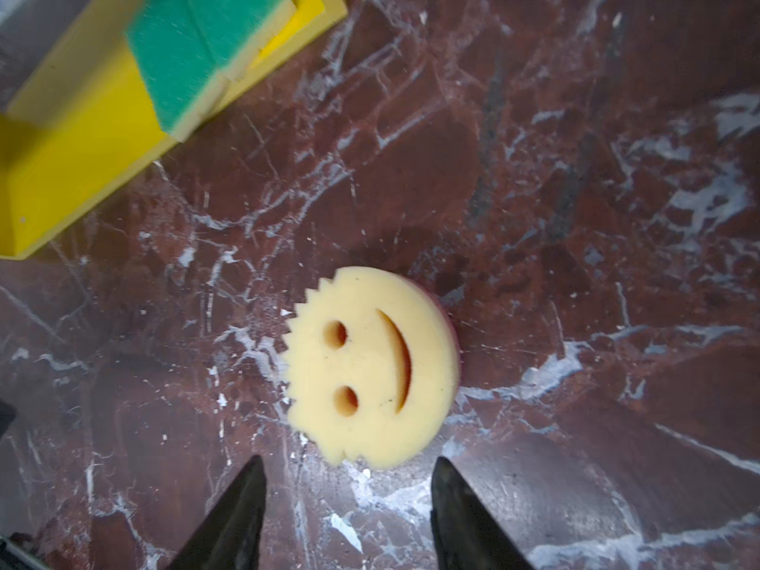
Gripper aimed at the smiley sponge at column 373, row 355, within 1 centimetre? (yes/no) No.
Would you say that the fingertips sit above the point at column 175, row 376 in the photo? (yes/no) No.
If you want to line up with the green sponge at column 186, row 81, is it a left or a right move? Left.
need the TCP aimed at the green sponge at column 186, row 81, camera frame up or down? Up.
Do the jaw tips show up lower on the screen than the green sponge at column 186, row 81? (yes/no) Yes.
